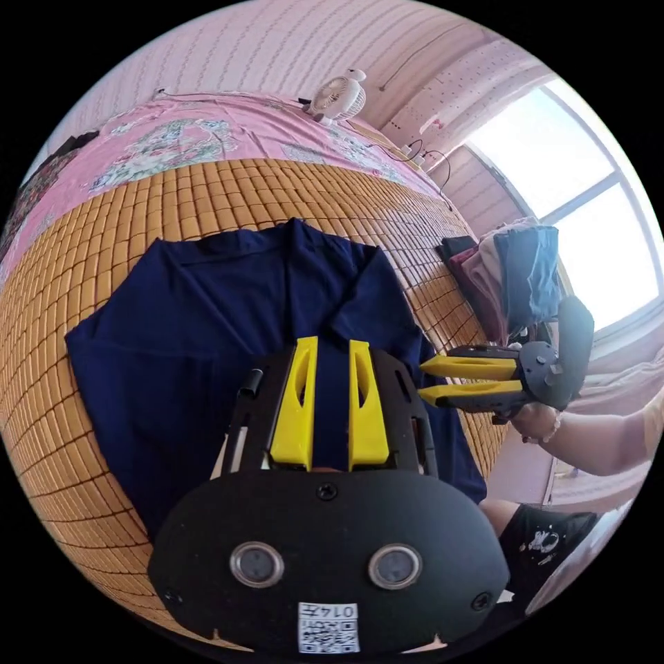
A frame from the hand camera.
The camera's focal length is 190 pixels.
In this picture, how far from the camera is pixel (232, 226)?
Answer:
190 millimeters
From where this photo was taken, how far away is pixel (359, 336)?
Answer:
226 millimeters
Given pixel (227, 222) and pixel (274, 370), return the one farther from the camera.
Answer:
pixel (227, 222)
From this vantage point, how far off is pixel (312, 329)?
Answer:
201 millimeters
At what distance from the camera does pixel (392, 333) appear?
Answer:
251 millimeters
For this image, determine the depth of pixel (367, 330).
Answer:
235 millimeters
